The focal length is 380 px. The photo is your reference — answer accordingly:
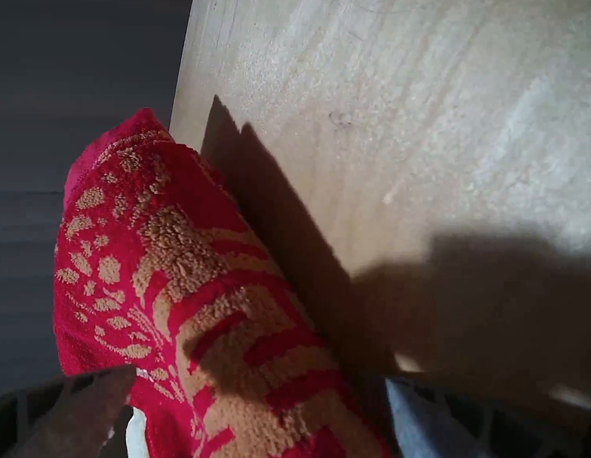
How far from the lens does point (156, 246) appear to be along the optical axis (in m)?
0.13

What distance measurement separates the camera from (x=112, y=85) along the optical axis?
0.78 meters

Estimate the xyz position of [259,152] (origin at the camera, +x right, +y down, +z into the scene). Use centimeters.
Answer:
(-1.7, -3.7, 18.1)

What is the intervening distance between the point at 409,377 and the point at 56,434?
9.3cm

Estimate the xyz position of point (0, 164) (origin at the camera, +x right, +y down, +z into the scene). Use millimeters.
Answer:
(-679, -162, 777)

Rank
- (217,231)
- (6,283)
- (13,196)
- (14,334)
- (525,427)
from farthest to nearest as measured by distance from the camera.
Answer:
1. (14,334)
2. (6,283)
3. (13,196)
4. (217,231)
5. (525,427)

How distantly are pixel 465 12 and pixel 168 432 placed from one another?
0.21 m

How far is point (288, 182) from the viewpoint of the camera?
16.1 centimetres

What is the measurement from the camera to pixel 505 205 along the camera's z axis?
0.09 metres

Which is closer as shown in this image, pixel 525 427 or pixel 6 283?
pixel 525 427

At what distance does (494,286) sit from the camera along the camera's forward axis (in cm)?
8.7

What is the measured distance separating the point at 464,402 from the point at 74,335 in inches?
6.77

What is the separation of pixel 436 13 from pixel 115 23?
31.20 inches

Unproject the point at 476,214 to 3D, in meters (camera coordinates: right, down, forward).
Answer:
(0.043, -0.004, 0.091)

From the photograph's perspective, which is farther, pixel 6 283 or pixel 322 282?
pixel 6 283

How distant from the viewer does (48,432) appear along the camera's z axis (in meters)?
0.06

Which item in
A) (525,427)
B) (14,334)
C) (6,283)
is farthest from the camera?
(14,334)

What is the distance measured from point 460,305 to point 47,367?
1843mm

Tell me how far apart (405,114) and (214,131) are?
0.15 m

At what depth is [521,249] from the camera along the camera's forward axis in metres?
0.08

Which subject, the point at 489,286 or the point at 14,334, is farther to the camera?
the point at 14,334

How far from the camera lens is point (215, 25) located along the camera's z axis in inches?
8.60

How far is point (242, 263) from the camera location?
0.13 m
